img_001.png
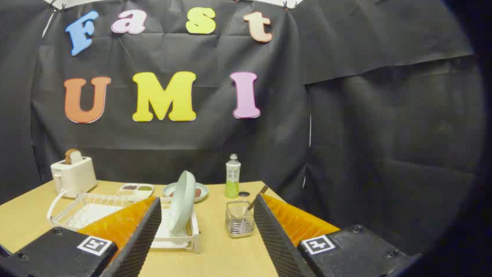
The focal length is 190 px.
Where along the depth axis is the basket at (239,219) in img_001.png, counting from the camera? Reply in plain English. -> The depth at the basket at (239,219) in img_001.png is 481 mm.
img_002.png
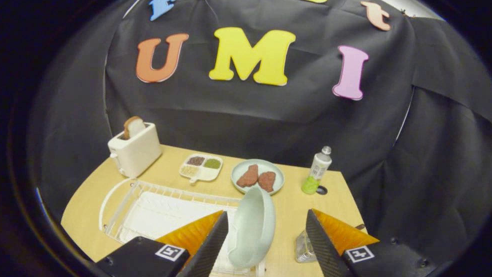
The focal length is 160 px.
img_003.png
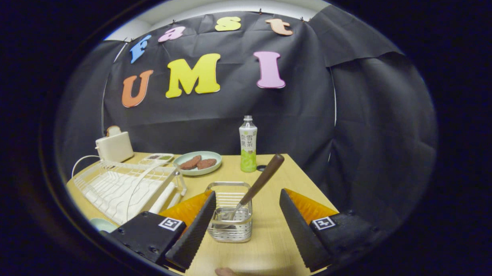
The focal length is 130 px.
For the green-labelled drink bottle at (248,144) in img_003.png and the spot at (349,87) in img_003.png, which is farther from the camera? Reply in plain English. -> Of the green-labelled drink bottle at (248,144) in img_003.png and the spot at (349,87) in img_003.png, the more remote from the camera is the spot at (349,87) in img_003.png.
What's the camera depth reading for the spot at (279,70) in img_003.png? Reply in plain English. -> Along the camera's viewing axis, the spot at (279,70) in img_003.png is 623 mm out.
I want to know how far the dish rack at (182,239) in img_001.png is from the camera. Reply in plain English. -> The depth at the dish rack at (182,239) in img_001.png is 359 mm.
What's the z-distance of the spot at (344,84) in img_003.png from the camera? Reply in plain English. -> From where the picture was taken, the spot at (344,84) in img_003.png is about 515 mm away.
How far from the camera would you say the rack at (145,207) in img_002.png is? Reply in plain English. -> The distance from the camera to the rack at (145,207) in img_002.png comes out to 391 mm.
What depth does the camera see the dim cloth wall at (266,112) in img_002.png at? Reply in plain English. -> The distance between the lens and the dim cloth wall at (266,112) in img_002.png is 719 mm.
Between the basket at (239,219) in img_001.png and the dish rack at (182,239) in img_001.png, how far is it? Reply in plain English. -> The real-world distance between the dish rack at (182,239) in img_001.png and the basket at (239,219) in img_001.png is approximately 176 mm.
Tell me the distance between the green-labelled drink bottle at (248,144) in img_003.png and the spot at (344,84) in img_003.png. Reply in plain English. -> distance from the green-labelled drink bottle at (248,144) in img_003.png to the spot at (344,84) in img_003.png is roughly 695 mm
